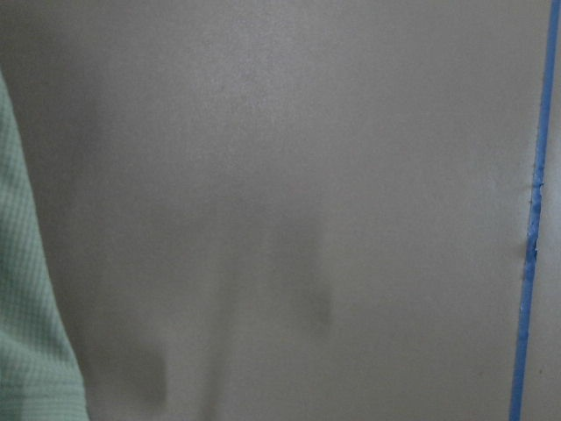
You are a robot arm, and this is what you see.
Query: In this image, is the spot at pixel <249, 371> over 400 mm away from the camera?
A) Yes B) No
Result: B)
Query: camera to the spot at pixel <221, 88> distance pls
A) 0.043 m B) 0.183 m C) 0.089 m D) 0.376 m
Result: B)
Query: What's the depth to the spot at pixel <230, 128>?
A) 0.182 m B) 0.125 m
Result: A)
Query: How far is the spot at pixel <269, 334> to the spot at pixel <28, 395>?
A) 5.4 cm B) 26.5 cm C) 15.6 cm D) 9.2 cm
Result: D)
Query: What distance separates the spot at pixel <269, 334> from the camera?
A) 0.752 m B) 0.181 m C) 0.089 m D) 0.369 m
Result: B)
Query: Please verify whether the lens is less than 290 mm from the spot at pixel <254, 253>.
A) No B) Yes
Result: B)
